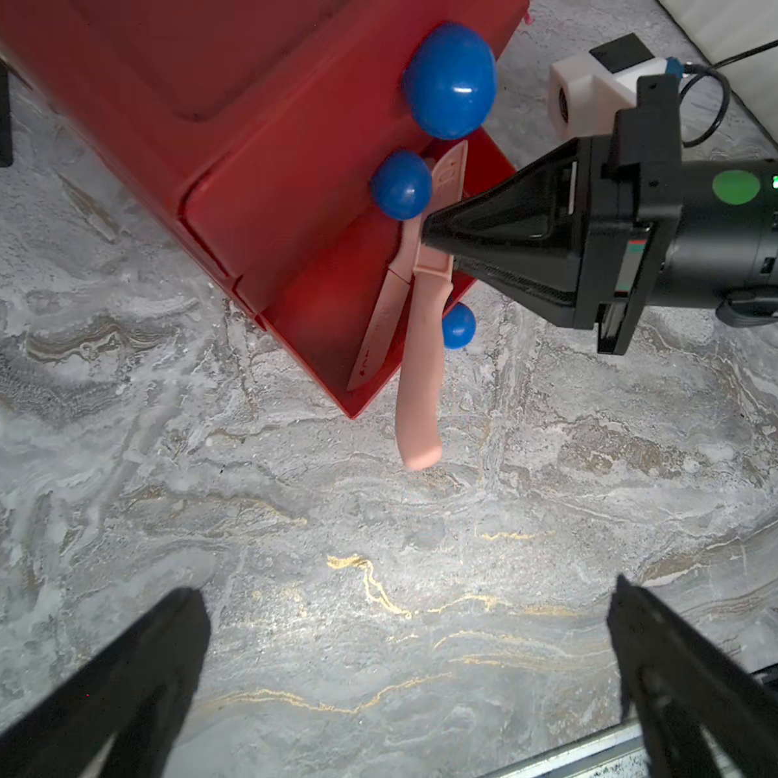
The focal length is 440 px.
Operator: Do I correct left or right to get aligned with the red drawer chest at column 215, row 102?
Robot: Left, that's it.
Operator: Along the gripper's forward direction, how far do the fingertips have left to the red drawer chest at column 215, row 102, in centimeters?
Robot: 6.3 cm along the approach axis.
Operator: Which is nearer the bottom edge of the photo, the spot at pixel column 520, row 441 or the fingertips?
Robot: The fingertips are nearer the bottom of the photo than the spot at pixel column 520, row 441.
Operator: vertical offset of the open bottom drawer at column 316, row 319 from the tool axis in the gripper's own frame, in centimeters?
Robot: You'd move 2.2 cm down.
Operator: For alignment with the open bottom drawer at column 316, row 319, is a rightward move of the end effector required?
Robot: No.
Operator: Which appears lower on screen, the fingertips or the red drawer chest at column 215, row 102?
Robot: The fingertips are lower in the photo.
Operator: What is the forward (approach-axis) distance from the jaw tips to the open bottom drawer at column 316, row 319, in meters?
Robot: 0.229 m ahead.
